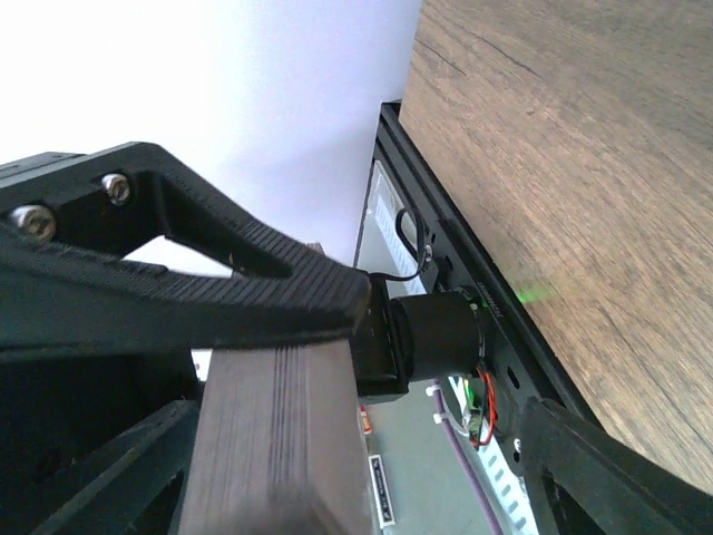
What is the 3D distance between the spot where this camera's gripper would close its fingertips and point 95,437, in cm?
7.8

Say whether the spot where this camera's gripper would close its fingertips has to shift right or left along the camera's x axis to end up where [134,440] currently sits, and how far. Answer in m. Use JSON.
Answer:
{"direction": "left", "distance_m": 0.038}

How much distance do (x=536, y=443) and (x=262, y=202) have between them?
0.524 metres

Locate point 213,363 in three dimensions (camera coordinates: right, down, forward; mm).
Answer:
(-24, 16, 73)

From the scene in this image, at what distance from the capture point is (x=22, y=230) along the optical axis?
0.077 m

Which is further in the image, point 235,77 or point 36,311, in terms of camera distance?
point 235,77

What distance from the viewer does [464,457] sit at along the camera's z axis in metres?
0.361

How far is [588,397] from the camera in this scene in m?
0.233

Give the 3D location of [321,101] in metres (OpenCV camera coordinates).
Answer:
(-0.037, -0.189, 0.495)

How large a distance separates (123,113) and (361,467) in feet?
1.616

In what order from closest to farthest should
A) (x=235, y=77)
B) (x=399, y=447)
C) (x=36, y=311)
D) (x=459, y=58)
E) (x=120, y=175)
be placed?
(x=36, y=311) < (x=120, y=175) < (x=459, y=58) < (x=235, y=77) < (x=399, y=447)

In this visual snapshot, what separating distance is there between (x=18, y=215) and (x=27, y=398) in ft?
0.149

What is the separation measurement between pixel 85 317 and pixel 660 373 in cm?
21.9

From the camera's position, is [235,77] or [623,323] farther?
[235,77]

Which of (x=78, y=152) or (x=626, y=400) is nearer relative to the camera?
(x=626, y=400)

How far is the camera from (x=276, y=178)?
21.74 inches

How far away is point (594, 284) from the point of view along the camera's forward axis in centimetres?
22.3

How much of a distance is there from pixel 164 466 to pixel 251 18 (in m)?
0.443

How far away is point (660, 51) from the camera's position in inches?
7.07

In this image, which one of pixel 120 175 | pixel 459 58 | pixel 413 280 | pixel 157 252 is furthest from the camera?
pixel 157 252

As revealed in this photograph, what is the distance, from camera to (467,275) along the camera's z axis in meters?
0.327

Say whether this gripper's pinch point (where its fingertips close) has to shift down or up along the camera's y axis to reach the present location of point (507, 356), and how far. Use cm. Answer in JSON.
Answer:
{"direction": "down", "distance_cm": 2.3}

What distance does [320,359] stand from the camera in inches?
2.93

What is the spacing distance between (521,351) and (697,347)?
0.108 metres

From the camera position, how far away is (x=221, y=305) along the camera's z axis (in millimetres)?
73

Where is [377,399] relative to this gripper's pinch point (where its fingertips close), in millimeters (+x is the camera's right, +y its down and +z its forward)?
(14, 53, 193)

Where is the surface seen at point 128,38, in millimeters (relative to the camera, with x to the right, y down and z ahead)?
(-212, -215, 404)
